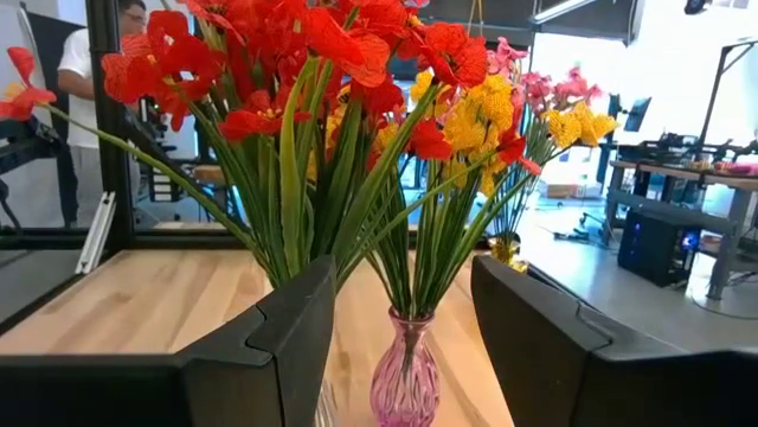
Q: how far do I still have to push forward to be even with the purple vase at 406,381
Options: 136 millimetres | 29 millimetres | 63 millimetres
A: 136 millimetres
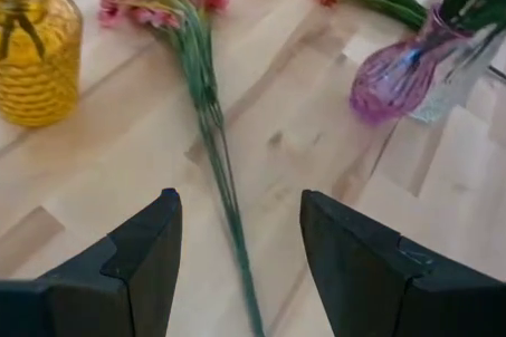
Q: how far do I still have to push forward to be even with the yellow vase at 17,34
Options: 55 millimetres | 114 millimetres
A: 114 millimetres
